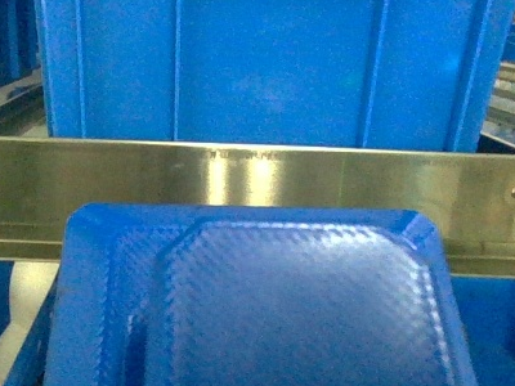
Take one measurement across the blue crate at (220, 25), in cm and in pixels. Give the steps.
Real size ≈ 30.7 cm
Endpoints: (37, 20), (504, 33)
Size in pixels = √((504 - 37)² + (33 - 20)²) = 467 px
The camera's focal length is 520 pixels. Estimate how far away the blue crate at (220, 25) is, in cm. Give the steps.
Depth = focal length × real size / size in pixels = 520 × 30.7 / 467 = 34.2 cm
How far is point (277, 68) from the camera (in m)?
0.349
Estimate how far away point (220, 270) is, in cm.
6.9
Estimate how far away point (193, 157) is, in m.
0.349
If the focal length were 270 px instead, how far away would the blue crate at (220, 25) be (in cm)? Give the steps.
Depth = focal length × real size / size in pixels = 270 × 30.7 / 467 = 17.7 cm
